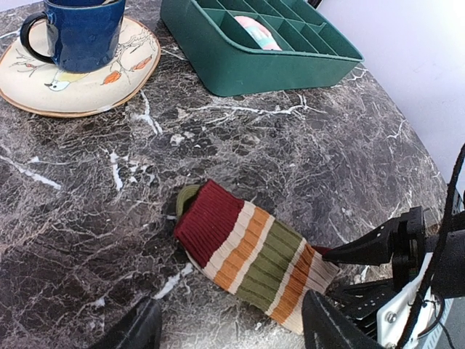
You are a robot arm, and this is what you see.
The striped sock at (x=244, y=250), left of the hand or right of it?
Right

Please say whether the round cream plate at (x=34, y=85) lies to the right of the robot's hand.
No

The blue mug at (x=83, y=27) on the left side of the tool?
Yes

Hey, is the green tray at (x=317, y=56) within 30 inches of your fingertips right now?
Yes

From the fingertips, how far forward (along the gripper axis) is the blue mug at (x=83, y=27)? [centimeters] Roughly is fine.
16 centimeters

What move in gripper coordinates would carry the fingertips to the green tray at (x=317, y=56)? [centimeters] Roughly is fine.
12 centimeters right, 11 centimeters up, 26 centimeters forward

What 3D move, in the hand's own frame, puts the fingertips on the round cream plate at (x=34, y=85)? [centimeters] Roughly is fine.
21 centimeters left, 9 centimeters up, 16 centimeters forward

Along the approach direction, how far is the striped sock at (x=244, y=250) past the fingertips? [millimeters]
101 millimeters

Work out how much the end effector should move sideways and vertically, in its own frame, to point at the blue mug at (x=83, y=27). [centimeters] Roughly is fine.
14 centimeters left, 14 centimeters up

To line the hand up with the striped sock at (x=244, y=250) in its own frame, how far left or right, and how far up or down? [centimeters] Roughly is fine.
1 centimeter right, 6 centimeters down

